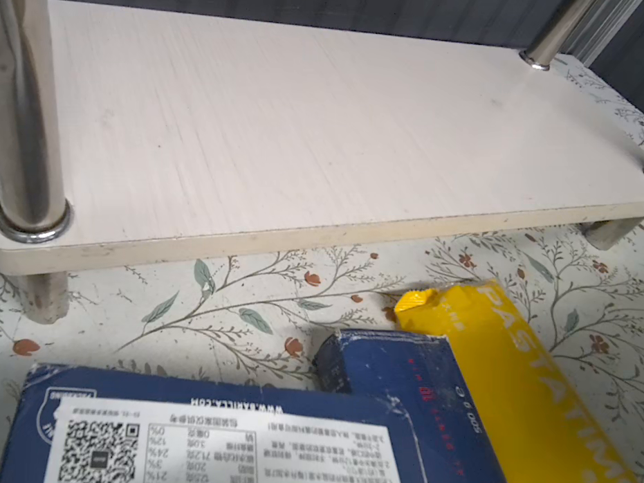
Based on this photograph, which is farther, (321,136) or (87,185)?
(321,136)

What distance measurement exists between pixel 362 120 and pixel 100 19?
0.183 m

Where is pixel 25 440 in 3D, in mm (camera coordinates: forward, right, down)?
(120, -87, 55)

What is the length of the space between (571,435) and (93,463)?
0.818 ft

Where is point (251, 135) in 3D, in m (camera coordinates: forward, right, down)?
(0.273, -0.043, -0.057)

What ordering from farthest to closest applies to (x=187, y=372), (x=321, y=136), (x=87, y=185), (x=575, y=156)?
(x=575, y=156) > (x=321, y=136) > (x=187, y=372) > (x=87, y=185)

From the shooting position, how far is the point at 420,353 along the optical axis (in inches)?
10.15

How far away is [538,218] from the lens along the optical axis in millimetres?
340

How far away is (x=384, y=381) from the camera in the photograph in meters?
0.235

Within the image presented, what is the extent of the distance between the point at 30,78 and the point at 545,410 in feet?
0.945

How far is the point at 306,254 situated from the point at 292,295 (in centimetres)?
3.7

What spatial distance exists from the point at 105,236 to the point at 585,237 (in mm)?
424

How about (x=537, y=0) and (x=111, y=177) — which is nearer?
(x=111, y=177)

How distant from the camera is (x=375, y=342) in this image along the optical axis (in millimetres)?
249

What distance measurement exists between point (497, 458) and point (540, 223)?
0.163 meters

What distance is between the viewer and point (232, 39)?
33.6cm

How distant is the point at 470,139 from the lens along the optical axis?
1.184ft

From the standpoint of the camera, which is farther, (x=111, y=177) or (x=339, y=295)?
(x=339, y=295)

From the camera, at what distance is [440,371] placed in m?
0.255

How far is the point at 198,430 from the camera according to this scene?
14.1cm

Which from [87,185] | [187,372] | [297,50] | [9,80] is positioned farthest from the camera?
[297,50]

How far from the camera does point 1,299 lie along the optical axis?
0.215 m

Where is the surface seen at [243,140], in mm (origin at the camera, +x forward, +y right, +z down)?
(267, -47, -54)
